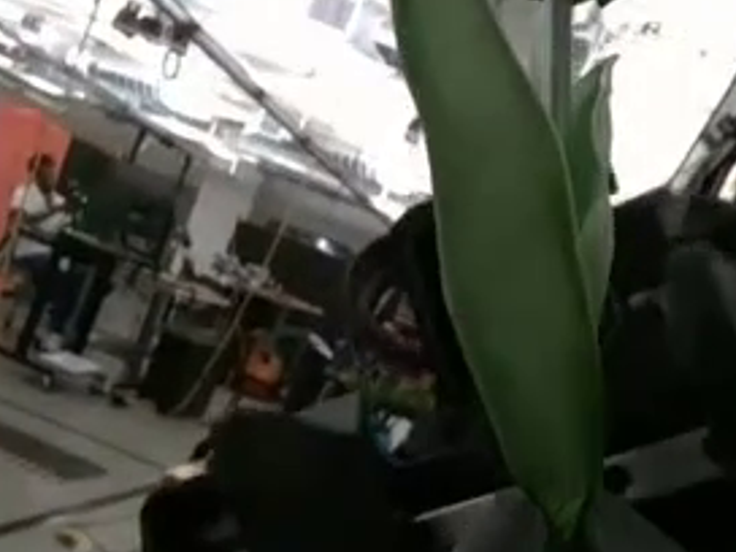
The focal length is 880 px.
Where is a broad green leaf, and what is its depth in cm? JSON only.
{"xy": [501, 244], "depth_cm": 9.9}
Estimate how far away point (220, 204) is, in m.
5.197
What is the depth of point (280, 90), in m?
5.052
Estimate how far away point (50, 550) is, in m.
3.116
